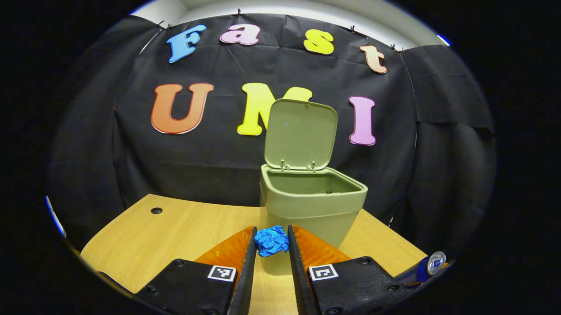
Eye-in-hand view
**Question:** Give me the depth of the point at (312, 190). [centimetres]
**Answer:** 40.8 cm

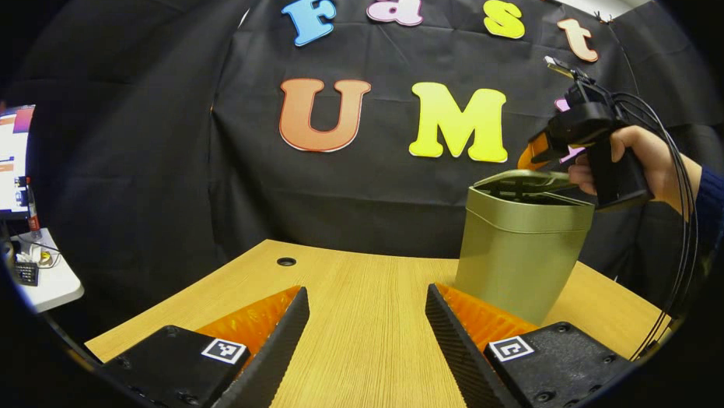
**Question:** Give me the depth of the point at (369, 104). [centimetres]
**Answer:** 75.3 cm

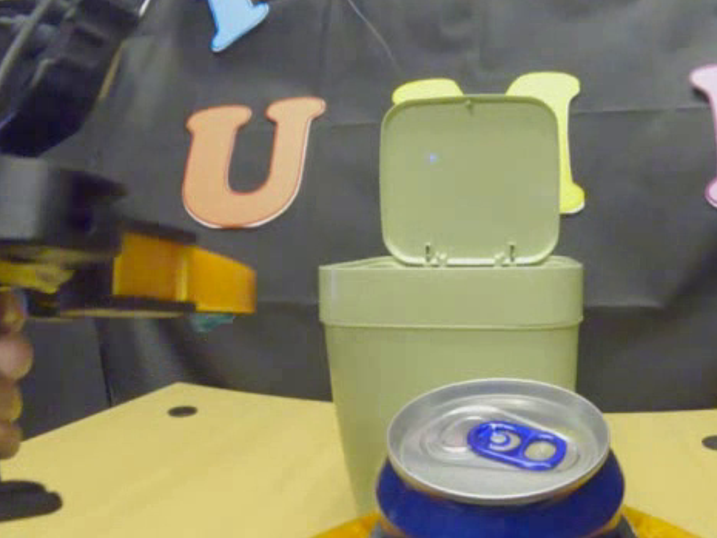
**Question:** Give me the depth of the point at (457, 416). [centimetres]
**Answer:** 12.0 cm

